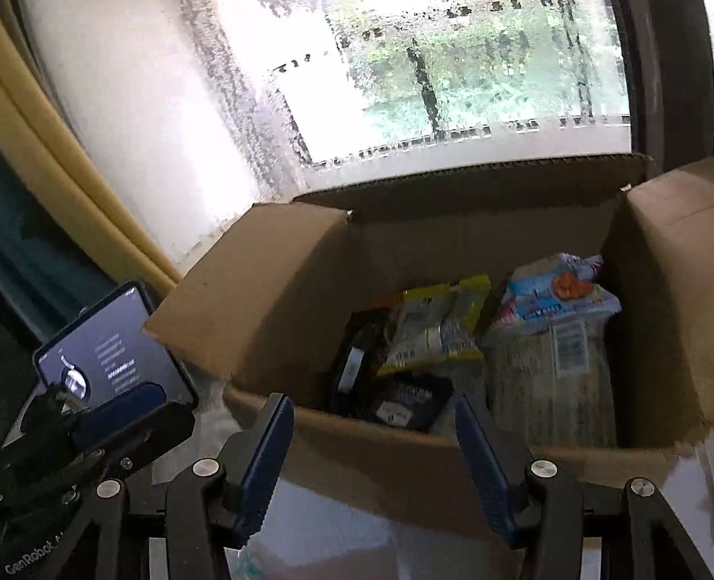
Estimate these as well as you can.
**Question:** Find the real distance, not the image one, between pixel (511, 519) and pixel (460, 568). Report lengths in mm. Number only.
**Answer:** 192

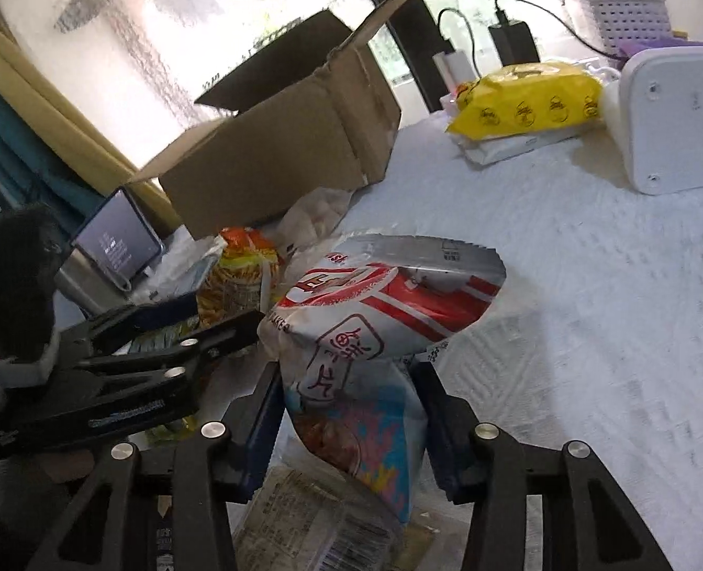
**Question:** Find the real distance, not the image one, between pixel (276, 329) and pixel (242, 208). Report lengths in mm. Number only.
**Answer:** 284

